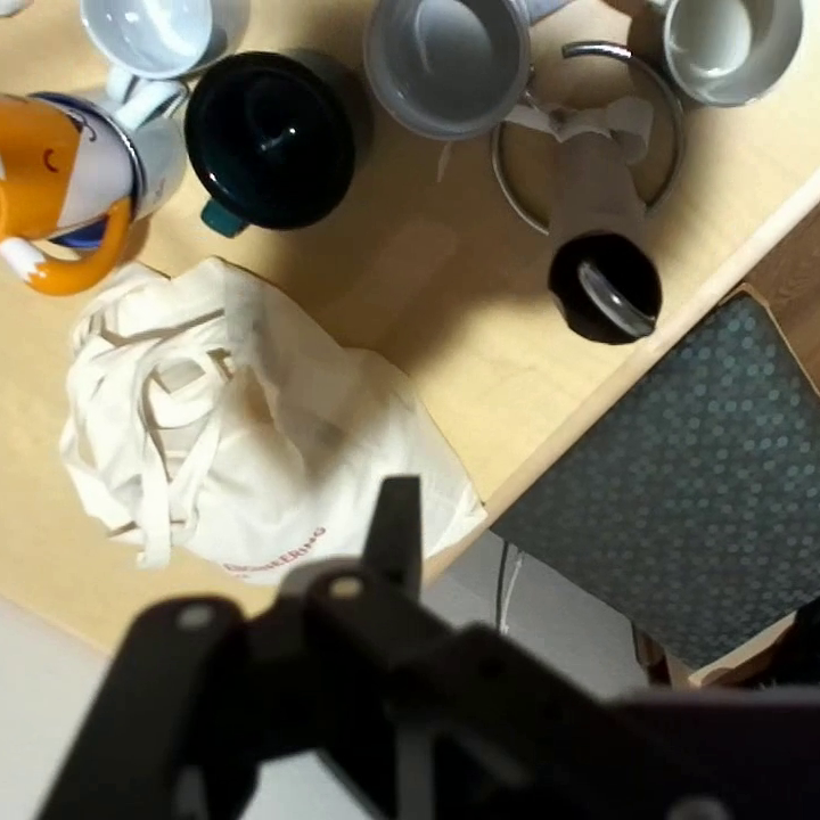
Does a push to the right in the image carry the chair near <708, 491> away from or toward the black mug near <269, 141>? away from
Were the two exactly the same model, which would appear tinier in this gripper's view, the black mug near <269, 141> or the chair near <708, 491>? the chair
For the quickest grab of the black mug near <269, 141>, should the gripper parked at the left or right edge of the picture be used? left
